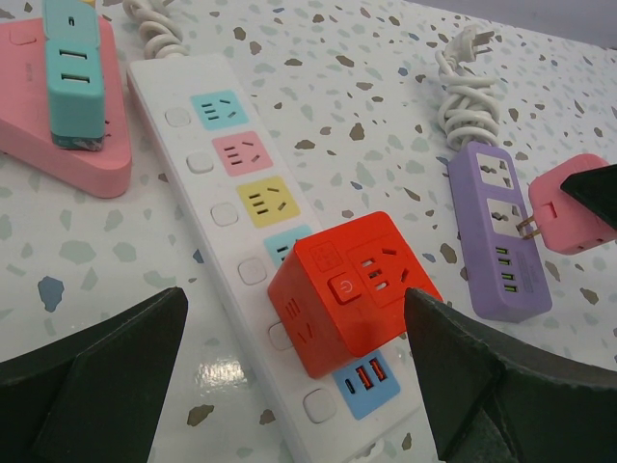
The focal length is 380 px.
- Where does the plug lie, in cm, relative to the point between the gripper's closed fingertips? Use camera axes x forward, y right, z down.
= (11.5, 19.4, -4.5)
